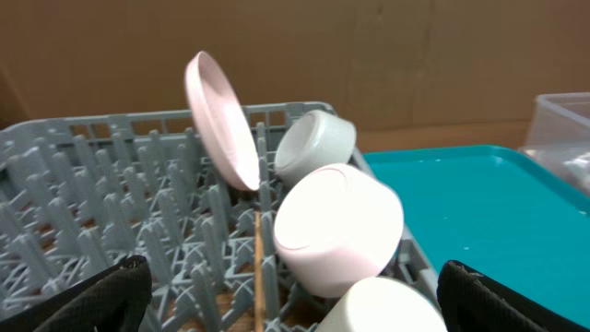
Do I correct left or right to get aligned with the white bowl at pixel [338, 222]?
Answer:
right
How far into the scene is the white bowl at pixel [338, 222], counting from the camera? [metres] Just the number.
Answer:
0.22
